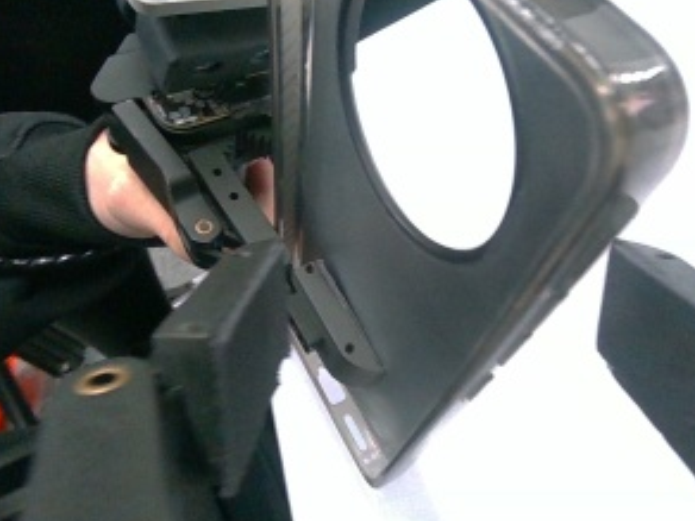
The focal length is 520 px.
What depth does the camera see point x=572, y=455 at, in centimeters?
approximately 18.8 centimeters
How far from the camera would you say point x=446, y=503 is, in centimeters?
approximately 19.9 centimeters
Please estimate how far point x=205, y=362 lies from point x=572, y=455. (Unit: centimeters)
approximately 17.1 centimeters
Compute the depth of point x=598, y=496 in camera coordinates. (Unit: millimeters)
approximately 176 millimeters
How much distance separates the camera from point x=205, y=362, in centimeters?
approximately 6.5 centimeters
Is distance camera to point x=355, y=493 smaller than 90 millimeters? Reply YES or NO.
NO
